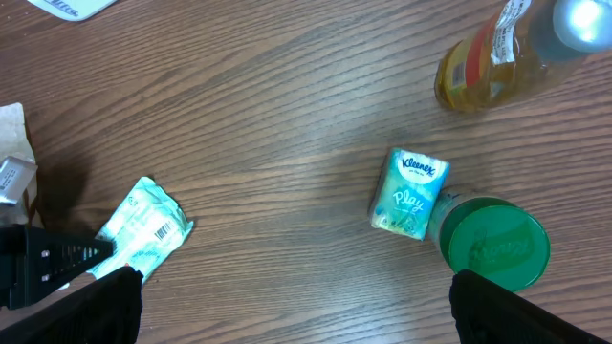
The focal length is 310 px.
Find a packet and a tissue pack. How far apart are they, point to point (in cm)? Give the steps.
Packet: at (147, 227), depth ≈ 33.3 cm
Tissue pack: at (413, 175), depth ≈ 26.6 cm
Gap across the image ≈ 26.9 cm
Depth gap = 33.3 − 26.6 = 6.7 cm
Total distance = √(gap across the image² + depth gap²) = √(26.9² + 6.7²) = 27.7 cm
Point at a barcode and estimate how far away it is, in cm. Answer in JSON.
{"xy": [460, 68], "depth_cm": 22.0}
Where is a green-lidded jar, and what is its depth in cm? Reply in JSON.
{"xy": [490, 238], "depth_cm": 21.4}
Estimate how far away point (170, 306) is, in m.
0.36
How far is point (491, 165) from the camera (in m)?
0.28
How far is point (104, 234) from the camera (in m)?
0.34
